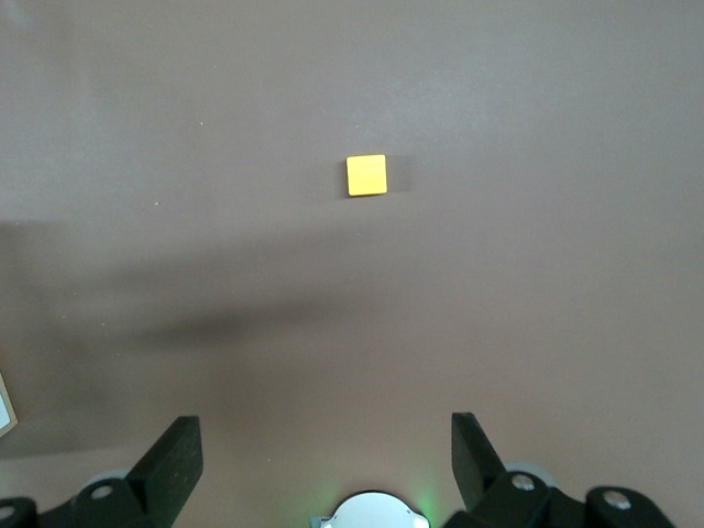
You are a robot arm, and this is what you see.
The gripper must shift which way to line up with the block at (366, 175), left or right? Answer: Right.
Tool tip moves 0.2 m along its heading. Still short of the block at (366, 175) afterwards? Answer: Yes.
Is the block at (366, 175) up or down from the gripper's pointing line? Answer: Up.
